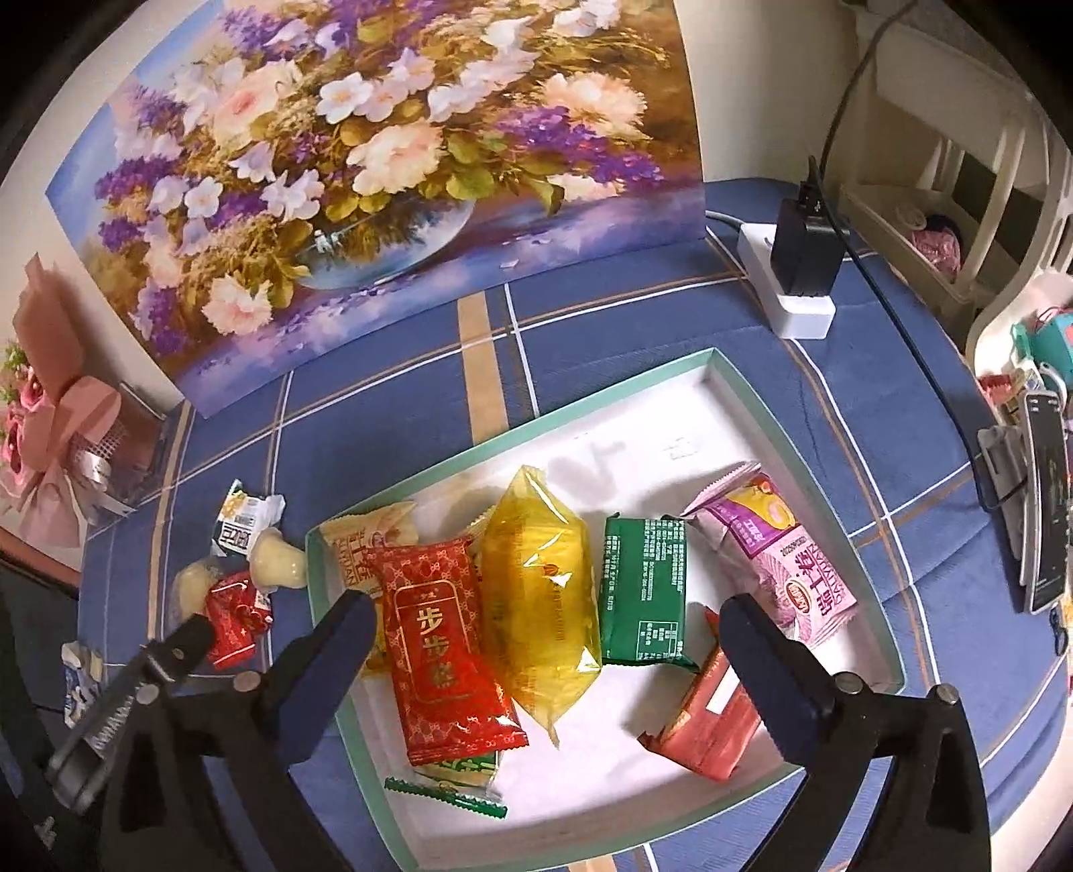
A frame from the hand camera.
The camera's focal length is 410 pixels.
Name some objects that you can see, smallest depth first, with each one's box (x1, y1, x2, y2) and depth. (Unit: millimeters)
- red snack packet: [639, 608, 761, 781], 153 mm
- yellow snack packet: [481, 467, 602, 747], 160 mm
- green snack packet: [384, 753, 508, 819], 162 mm
- pink snack packet: [682, 462, 856, 647], 169 mm
- red snack packet: [365, 537, 528, 766], 173 mm
- green snack packet: [600, 515, 699, 672], 182 mm
- black power adapter: [771, 172, 844, 297], 199 mm
- red snack packet: [206, 571, 272, 671], 216 mm
- yellow snack packet: [319, 502, 418, 677], 223 mm
- white power strip: [738, 223, 836, 339], 243 mm

